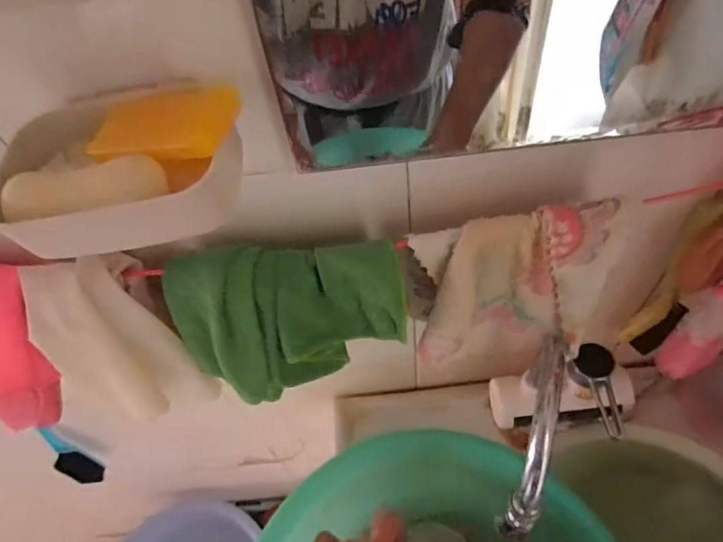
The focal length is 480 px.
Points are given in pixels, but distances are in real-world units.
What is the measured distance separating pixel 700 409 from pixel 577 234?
1.377 feet

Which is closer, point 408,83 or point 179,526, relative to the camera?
point 408,83

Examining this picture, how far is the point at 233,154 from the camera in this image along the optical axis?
258mm

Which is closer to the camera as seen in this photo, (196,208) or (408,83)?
(196,208)

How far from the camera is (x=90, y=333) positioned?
1.147 ft

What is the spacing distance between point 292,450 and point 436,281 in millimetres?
576

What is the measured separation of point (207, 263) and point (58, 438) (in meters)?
0.518

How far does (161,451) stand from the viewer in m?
0.891

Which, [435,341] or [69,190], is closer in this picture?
[69,190]

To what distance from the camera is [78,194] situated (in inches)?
9.48

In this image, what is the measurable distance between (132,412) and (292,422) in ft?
1.482

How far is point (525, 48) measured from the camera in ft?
5.191

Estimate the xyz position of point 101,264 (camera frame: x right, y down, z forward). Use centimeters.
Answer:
(-18.5, -0.4, 34.9)

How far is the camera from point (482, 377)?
59.4 centimetres

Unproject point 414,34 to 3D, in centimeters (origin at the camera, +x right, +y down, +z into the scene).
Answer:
(8.1, -35.8, 72.1)

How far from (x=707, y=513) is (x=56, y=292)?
0.673 m

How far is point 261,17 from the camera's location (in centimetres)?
71.1

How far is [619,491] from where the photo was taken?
1.910ft

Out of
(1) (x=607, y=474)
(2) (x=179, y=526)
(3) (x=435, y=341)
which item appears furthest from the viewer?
(2) (x=179, y=526)

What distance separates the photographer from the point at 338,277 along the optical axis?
0.351 metres

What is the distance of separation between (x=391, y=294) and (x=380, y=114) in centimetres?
58.2

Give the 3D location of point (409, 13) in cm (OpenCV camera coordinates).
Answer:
(7.0, -37.4, 69.0)

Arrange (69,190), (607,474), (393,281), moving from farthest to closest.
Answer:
(607,474) > (393,281) > (69,190)
